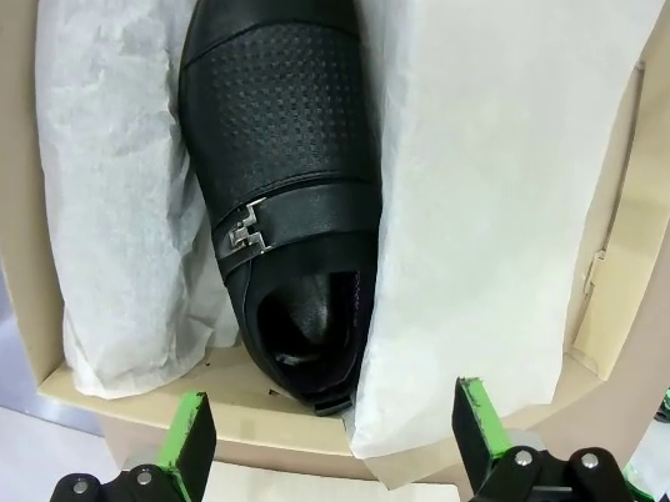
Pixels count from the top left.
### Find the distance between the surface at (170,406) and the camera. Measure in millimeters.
267 millimeters

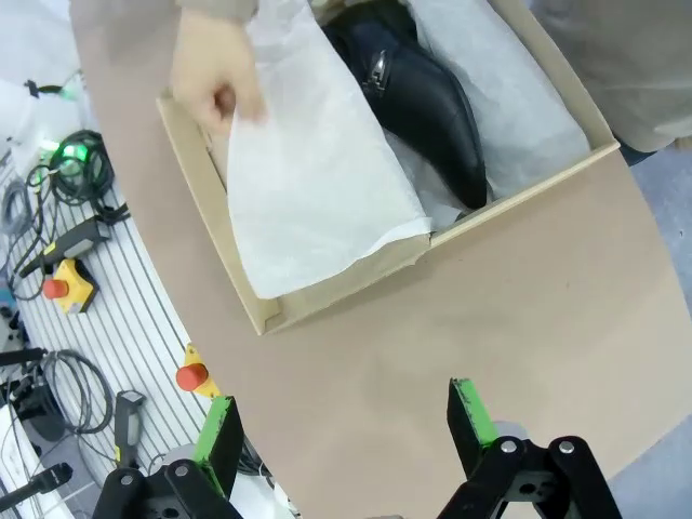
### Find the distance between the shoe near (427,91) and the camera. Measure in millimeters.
341 millimeters

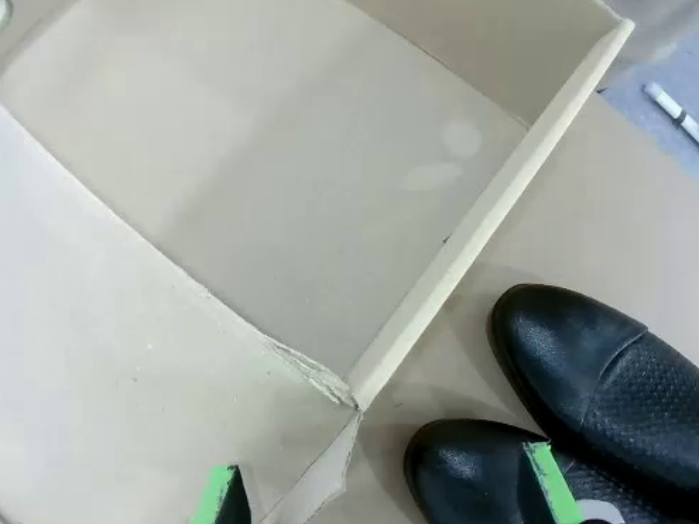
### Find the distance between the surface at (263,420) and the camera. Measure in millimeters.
146 millimeters

